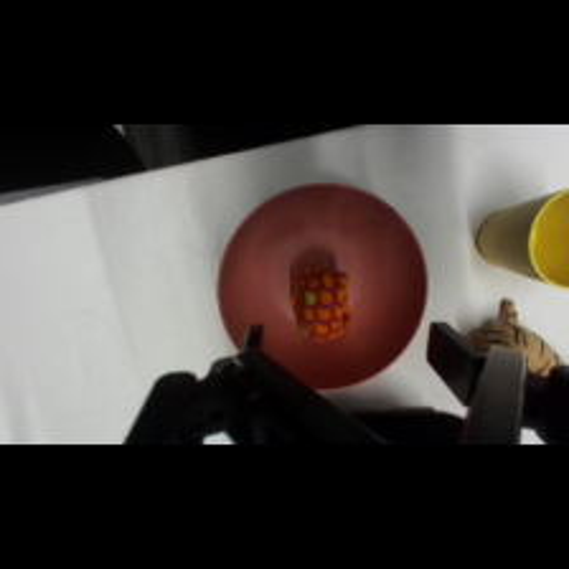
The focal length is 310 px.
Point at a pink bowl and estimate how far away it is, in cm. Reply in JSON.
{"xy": [354, 232], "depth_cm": 29.5}
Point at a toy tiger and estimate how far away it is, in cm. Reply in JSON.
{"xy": [506, 331], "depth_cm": 28.6}
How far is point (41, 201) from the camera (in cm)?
30.1
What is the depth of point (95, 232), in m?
0.305
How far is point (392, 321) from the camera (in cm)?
28.4
